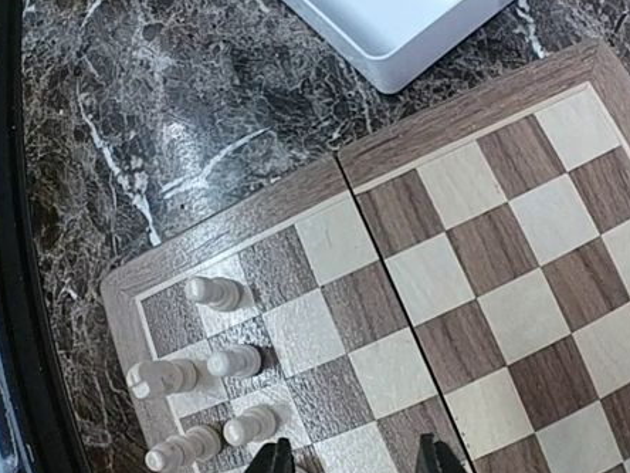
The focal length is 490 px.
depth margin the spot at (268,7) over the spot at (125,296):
3.9 cm
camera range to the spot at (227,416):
21.0 cm
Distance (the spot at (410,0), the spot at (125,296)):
22.1 cm
